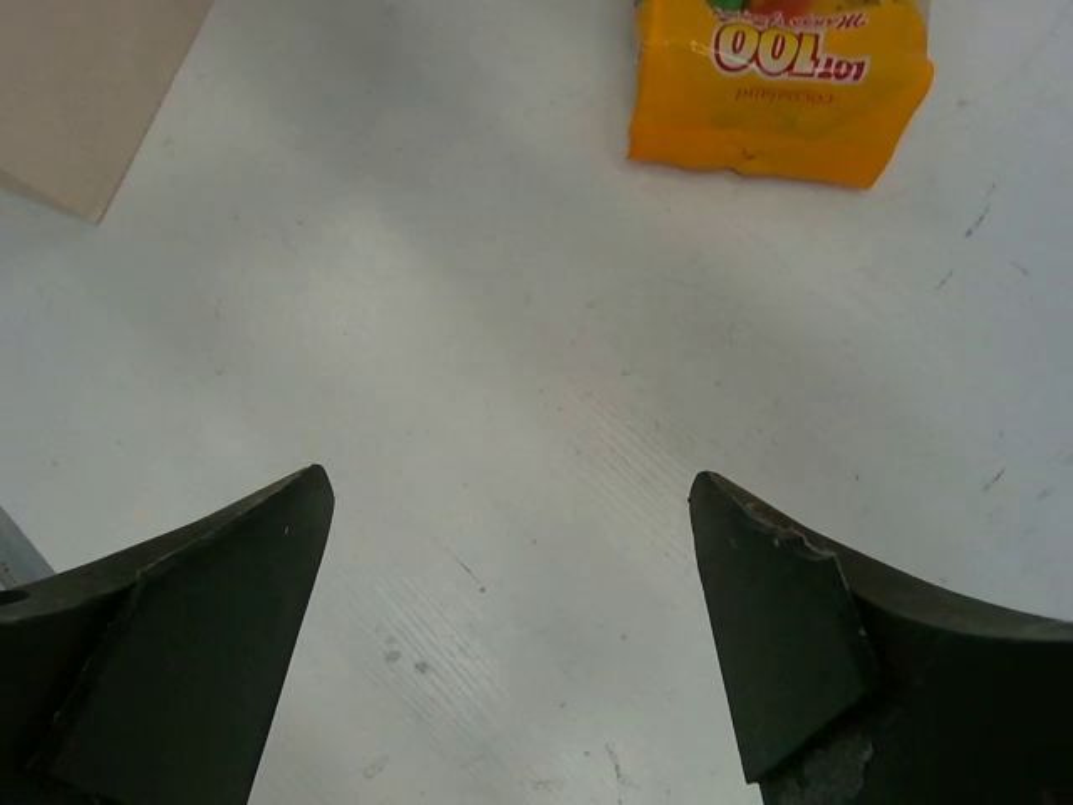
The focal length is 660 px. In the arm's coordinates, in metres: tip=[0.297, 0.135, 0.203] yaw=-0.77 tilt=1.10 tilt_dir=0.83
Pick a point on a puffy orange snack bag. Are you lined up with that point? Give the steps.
Puffy orange snack bag: at (761, 88)
Spot straight below the gripper: (545, 522)
Offset right in the image ≈ 0.102 m
Offset up in the image ≈ 0.192 m
Image right, in the arm's axes = (cos(yaw), sin(yaw)) = (cos(-0.77), sin(-0.77)) = (0.718, -0.696)
Image up, in the arm's axes = (-sin(yaw), cos(yaw)) = (0.696, 0.718)
Move = offset right × image right + offset up × image up = 0.102 × (0.718, -0.696) + 0.192 × (0.696, 0.718) = (0.207, 0.067) m
Target = tip + move = (0.297, 0.135) + (0.207, 0.067) = (0.504, 0.202) m
Distance to move = √(0.207² + 0.067²) = 0.218 m
Lined up (within 0.02 m)? 0.218 ≥ 0.02, so no
